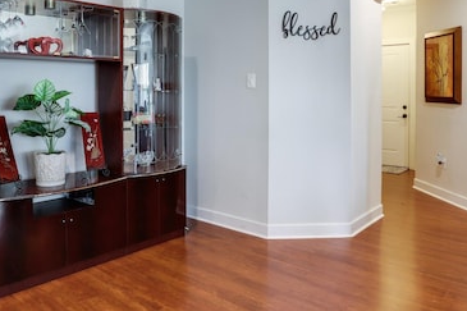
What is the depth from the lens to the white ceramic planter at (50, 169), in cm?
304.1
